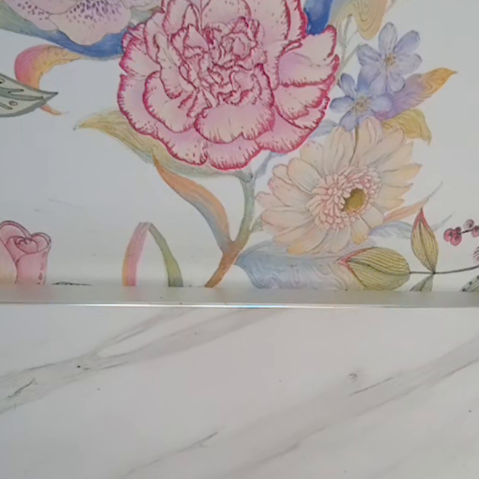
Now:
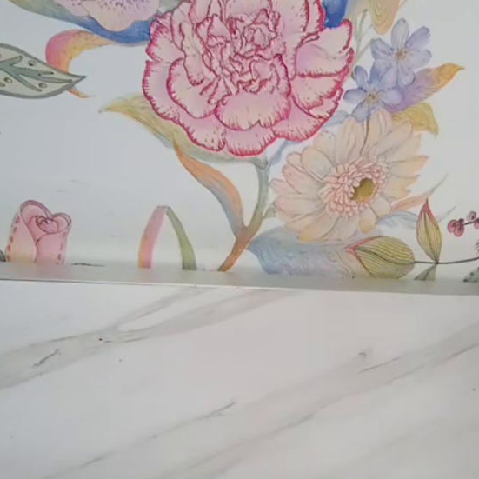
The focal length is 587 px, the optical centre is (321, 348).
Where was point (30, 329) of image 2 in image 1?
[6, 357]
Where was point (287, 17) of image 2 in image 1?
[267, 25]
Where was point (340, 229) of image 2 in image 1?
[331, 242]
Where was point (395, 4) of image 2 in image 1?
[381, 8]
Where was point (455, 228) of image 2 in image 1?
[452, 236]
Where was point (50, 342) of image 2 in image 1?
[27, 371]
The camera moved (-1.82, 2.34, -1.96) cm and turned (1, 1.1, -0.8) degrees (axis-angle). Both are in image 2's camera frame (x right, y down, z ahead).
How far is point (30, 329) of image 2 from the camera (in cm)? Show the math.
In image 1: (6, 357)
Lens distortion: small
With the camera's turn undone = (6, 357) rotated by (-1, -1.1, 0.8) degrees = (-9, 363)
Parallax in x = -9 - 30 = -39 px
Pixels from centre = -9 - 321 = -330 px
Depth = (focal length · move right - pixels from centre · move ahead) / parallax = (587 · (-1.82) - (-330) · (-1.96)) / (-39) = (-1068.34 - 646.8) / (-39) = -1715.14 / (-39) = 44.0 cm
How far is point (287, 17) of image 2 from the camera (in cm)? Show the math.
In image 1: (267, 25)
Lens distortion: small, but non-square pixels can throw off triangulation
Estimated depth ≈ 43.7 cm
